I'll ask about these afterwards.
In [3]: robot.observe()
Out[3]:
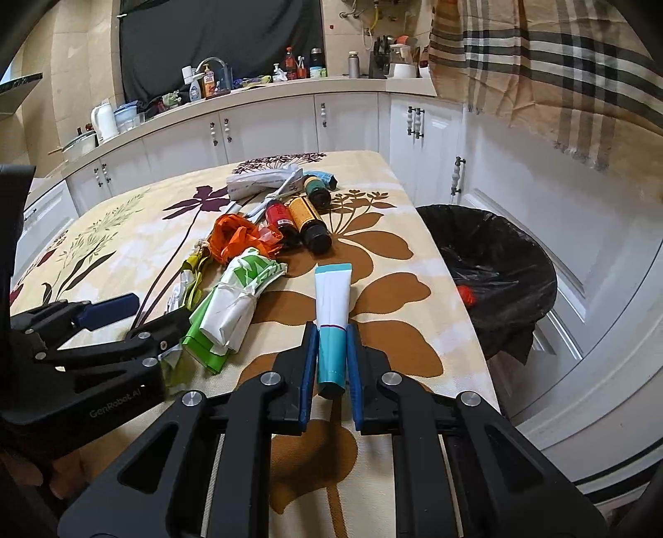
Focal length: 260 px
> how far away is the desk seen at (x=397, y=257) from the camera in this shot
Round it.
roughly 19 centimetres
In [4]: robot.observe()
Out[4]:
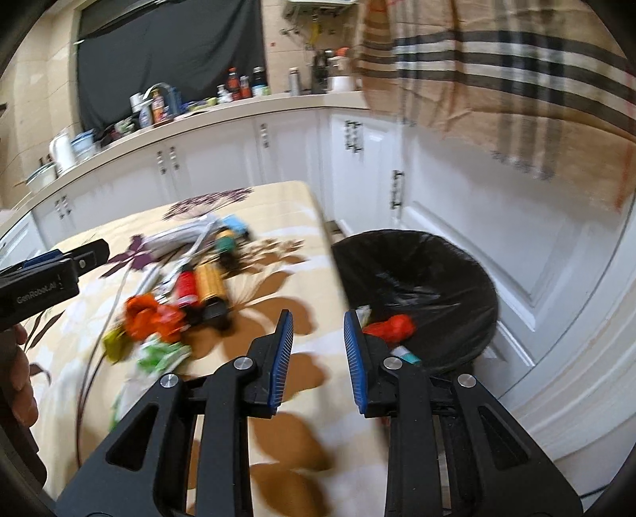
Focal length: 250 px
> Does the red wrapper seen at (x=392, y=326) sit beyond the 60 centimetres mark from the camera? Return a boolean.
false
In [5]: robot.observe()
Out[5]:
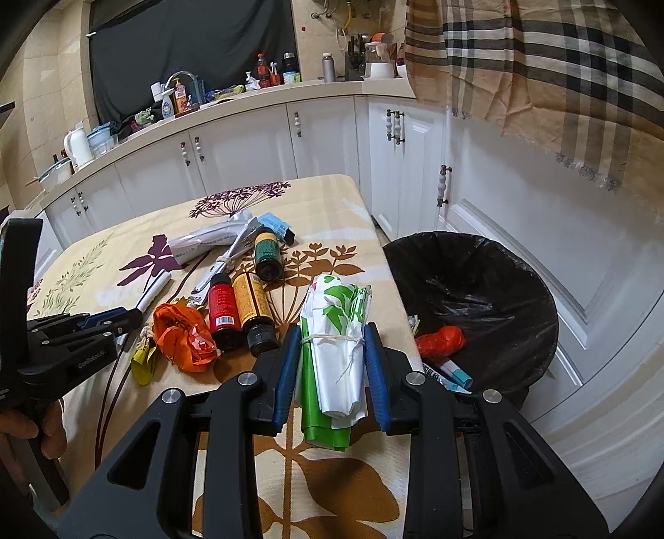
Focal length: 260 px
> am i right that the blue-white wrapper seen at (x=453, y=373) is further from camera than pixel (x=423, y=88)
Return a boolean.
false
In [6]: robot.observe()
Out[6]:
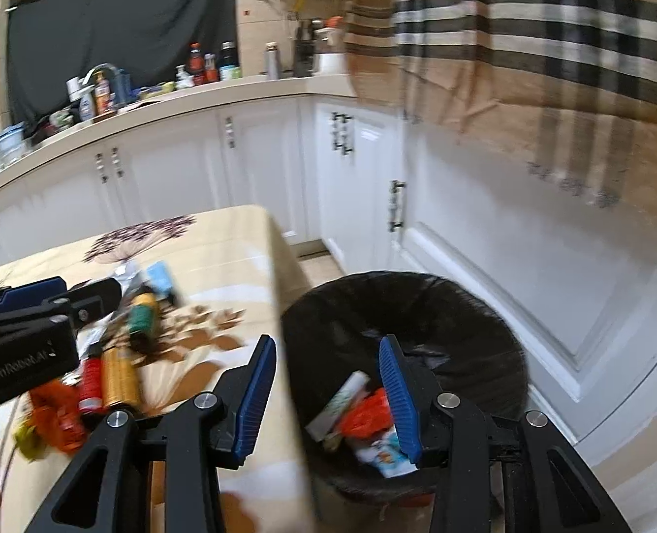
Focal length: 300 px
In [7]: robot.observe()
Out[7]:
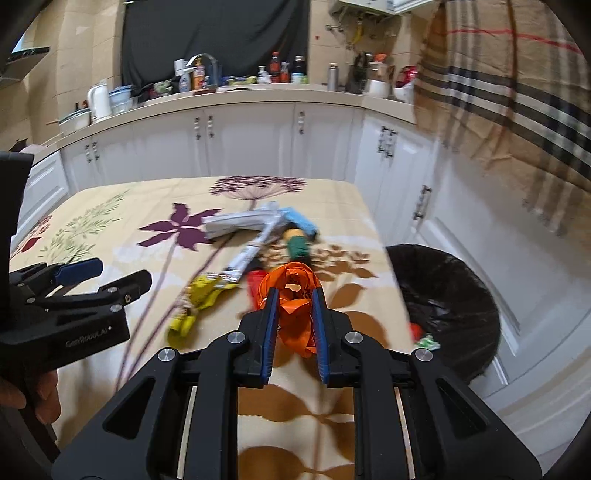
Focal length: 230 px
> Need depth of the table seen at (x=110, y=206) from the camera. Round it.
roughly 34 centimetres
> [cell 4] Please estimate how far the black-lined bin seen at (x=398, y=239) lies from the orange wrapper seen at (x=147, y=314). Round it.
roughly 39 centimetres
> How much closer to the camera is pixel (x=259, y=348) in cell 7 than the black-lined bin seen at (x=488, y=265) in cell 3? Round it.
34 centimetres
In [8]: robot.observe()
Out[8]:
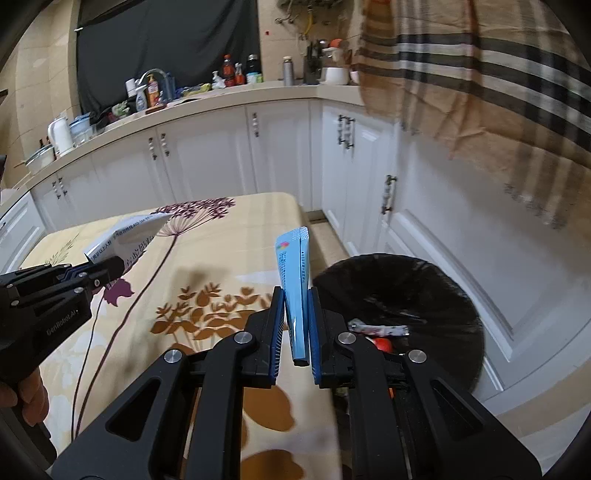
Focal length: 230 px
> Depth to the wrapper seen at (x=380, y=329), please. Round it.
roughly 33 centimetres
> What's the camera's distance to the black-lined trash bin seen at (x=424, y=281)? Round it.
roughly 33 centimetres
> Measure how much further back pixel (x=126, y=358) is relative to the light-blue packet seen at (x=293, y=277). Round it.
roughly 3 centimetres
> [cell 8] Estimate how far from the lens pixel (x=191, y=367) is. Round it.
roughly 6 centimetres
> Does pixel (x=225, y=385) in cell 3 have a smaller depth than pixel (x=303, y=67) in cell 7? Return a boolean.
true
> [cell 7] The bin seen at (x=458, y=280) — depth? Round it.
roughly 36 centimetres
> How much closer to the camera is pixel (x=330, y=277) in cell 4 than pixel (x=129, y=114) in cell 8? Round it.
91 centimetres
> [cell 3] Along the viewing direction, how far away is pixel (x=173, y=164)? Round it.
roughly 101 centimetres
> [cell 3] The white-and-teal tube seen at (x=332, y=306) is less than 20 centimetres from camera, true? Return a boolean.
true
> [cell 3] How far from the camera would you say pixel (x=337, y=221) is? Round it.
roughly 24 centimetres
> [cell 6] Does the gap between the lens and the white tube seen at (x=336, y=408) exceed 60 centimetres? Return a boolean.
false
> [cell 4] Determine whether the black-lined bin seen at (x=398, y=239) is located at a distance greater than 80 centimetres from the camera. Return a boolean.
false
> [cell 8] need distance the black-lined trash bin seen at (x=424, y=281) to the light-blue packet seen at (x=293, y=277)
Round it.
roughly 30 centimetres
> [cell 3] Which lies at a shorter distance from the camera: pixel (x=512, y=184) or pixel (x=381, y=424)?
pixel (x=381, y=424)
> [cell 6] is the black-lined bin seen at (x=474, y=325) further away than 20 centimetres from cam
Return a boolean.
true
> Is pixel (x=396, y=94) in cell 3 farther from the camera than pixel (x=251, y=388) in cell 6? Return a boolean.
true
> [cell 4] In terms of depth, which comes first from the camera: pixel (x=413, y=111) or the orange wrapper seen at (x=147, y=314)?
the orange wrapper seen at (x=147, y=314)
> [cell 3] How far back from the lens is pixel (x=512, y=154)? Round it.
roughly 41 centimetres
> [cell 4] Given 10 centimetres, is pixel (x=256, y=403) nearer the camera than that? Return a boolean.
true
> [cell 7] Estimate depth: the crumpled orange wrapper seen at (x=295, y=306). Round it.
roughly 12 centimetres
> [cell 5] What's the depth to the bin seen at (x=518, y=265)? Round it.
roughly 31 centimetres
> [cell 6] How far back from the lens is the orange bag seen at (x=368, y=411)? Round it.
roughly 31 centimetres
